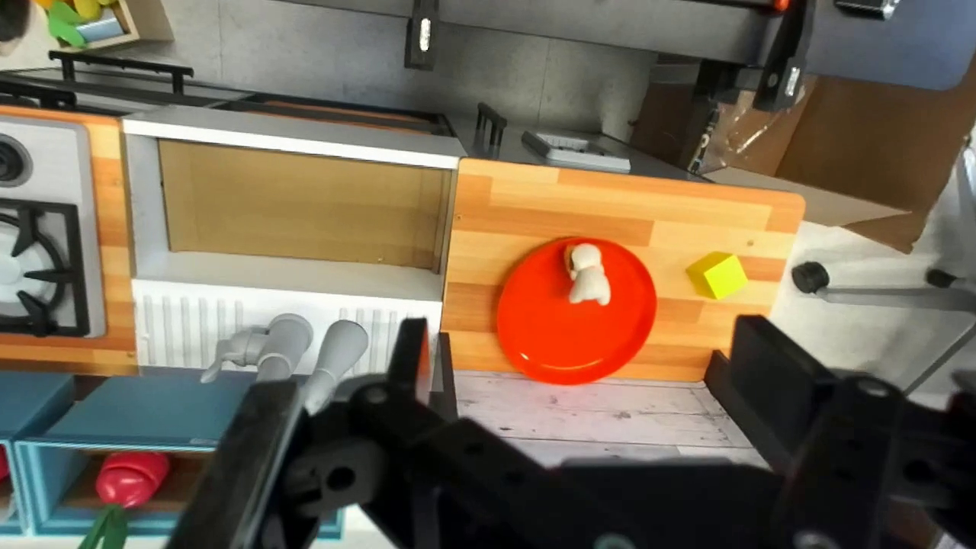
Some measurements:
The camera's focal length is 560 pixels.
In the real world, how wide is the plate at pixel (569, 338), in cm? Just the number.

18.5

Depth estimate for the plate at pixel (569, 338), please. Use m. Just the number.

0.655

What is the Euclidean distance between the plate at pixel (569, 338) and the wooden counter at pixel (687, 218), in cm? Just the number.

19.6

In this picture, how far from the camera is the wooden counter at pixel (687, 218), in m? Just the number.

0.650

